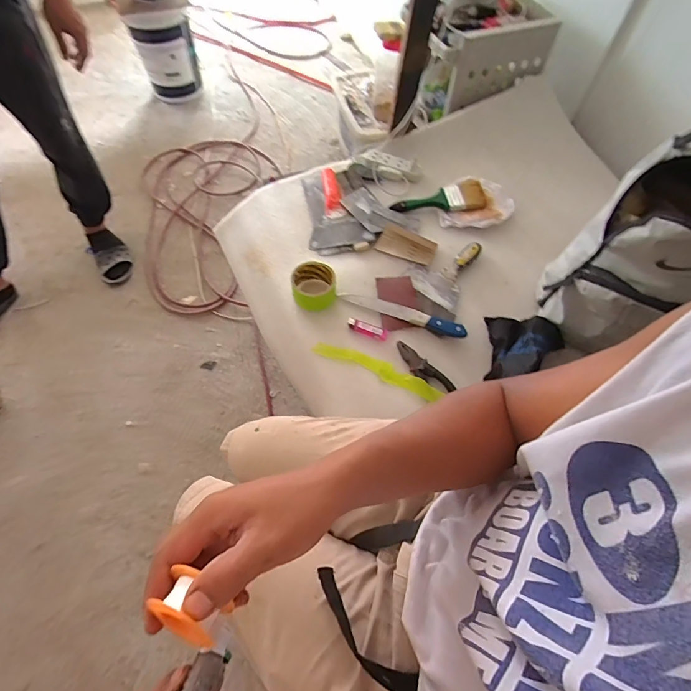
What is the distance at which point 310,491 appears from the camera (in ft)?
0.91

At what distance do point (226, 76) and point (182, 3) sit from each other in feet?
1.39

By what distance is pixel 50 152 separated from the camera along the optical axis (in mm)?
1150

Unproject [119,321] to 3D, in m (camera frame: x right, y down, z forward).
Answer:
(-0.769, -0.081, 1.361)

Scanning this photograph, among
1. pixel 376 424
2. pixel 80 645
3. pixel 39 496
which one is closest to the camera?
pixel 376 424

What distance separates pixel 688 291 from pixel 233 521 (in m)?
0.63

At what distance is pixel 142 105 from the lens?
78.25 inches

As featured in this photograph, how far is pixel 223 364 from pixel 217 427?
216 mm

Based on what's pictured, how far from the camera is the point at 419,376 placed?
0.72 meters

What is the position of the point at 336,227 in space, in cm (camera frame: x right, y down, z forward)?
(-2.0, -26.6, 90.4)

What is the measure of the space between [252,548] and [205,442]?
3.272 feet

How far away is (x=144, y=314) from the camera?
1385mm

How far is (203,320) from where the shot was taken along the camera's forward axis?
4.534ft

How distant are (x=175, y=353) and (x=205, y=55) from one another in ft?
6.07

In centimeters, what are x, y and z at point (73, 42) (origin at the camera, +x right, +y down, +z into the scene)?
(-65.3, -72.9, 96.3)

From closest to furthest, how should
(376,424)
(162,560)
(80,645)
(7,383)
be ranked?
(162,560), (376,424), (80,645), (7,383)

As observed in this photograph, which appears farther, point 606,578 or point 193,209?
point 193,209

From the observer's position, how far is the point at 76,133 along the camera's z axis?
45.45 inches

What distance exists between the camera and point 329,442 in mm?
538

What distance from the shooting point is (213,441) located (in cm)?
115.9

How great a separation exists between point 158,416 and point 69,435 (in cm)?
24.7

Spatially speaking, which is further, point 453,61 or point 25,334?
point 25,334
